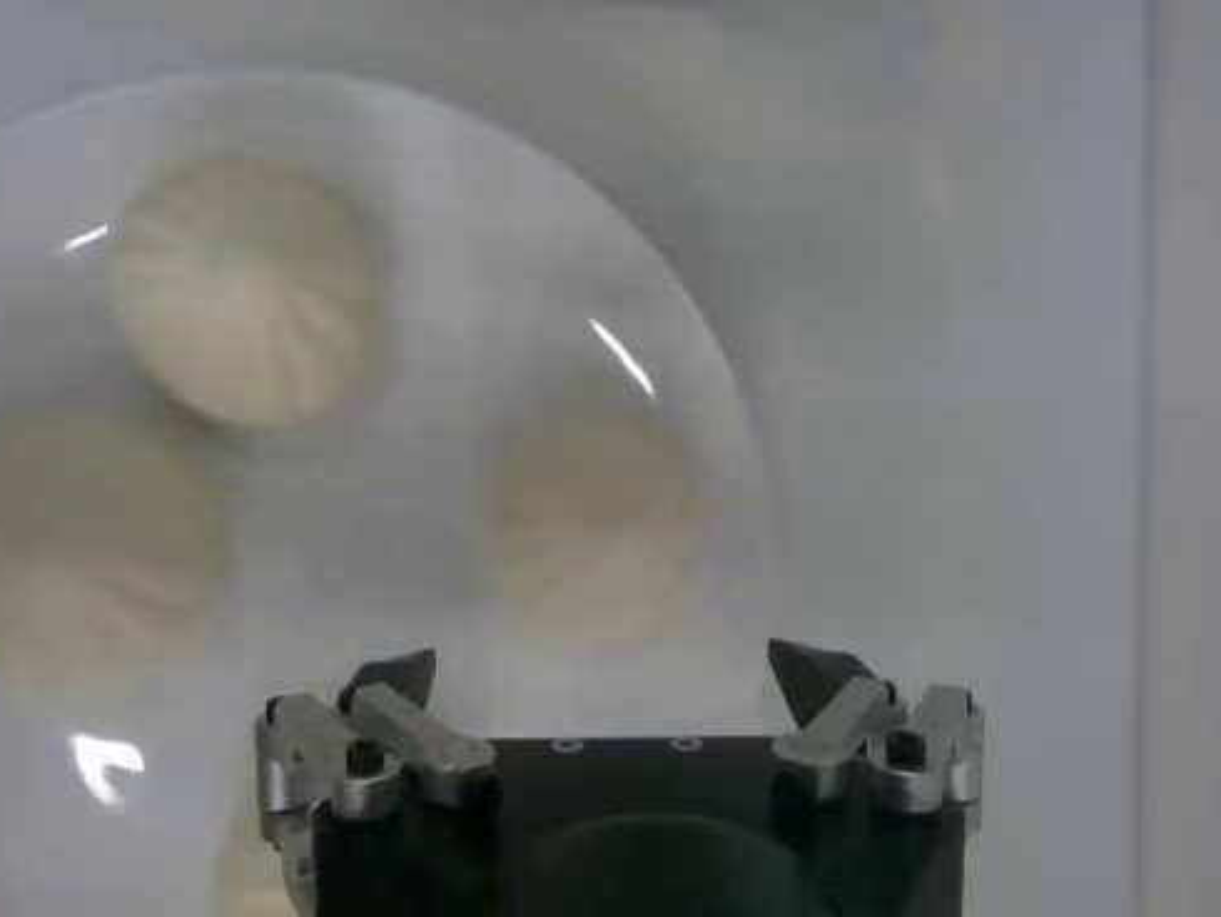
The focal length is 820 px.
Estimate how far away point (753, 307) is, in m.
0.340
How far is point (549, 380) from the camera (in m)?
0.301
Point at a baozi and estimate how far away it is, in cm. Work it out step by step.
Pixel: (589, 524)
Endpoints: (590, 414), (590, 646)
Size in the image = 646 - 414 = 232 px
True size: about 8.6 cm
Depth = focal length * true size / size in the image = 820 * 8.6 / 232 = 30.4 cm
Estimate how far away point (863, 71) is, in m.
0.363
